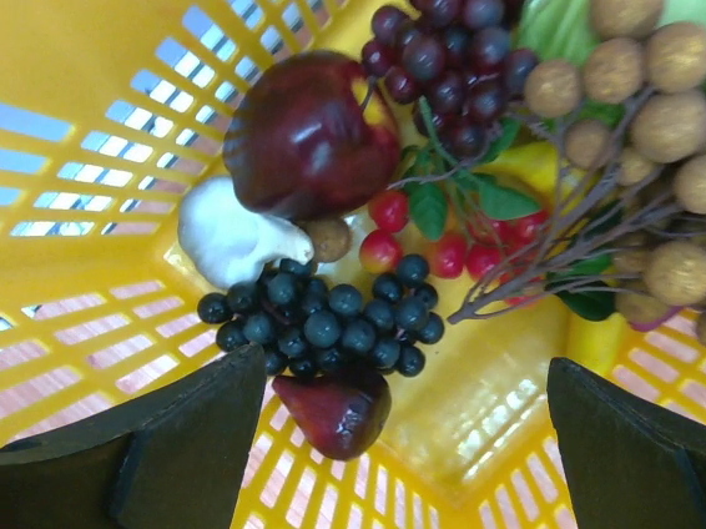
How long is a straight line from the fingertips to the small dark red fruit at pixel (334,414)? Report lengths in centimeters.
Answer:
roughly 10.3 cm
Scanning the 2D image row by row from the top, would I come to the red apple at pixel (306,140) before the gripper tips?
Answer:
Yes.
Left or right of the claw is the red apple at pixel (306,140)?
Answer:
The red apple at pixel (306,140)? left.
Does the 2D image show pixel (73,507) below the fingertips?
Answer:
Yes.
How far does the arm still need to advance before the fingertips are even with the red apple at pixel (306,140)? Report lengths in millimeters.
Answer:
110 mm from the fingertips.
